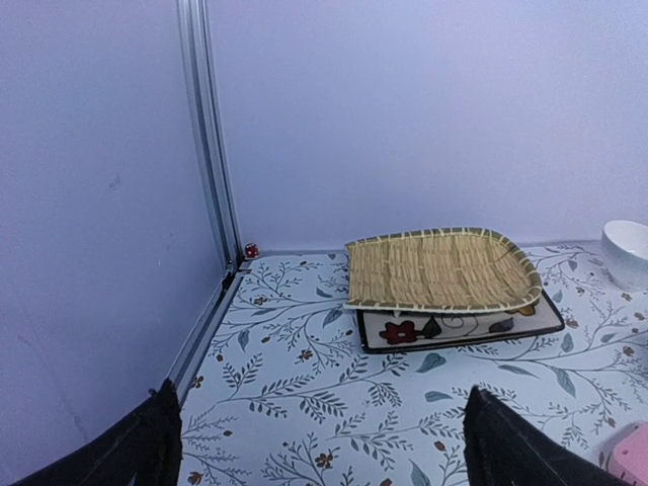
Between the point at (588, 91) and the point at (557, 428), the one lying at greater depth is the point at (588, 91).
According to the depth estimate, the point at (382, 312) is 34.1 centimetres from the camera.
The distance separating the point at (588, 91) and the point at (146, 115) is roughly 58.3 centimetres.
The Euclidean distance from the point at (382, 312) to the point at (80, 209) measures 29.7 centimetres.
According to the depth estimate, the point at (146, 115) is 32.5 centimetres from the camera.
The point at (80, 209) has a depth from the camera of 23.7 centimetres.
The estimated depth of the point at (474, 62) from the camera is 38.0 centimetres.
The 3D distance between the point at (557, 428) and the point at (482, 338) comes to 10.9 centimetres.
